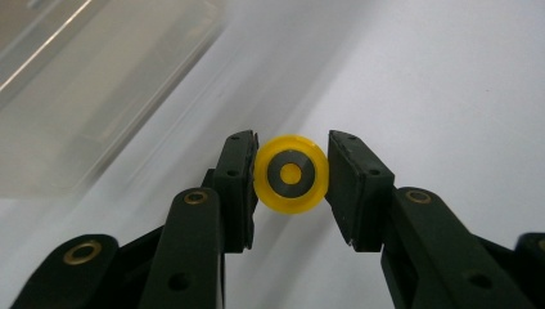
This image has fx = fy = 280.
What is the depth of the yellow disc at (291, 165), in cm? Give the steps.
Actual size ≈ 2.6 cm
Edge pixels: (291, 135), (291, 213)
Apparent size = 213 - 135 = 78 px
Distance from the camera = focal length × actual size / apparent size = 280 × 2.6 / 78 = 9.3 cm
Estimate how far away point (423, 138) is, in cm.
14.5
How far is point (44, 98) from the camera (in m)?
0.147
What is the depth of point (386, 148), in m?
0.143
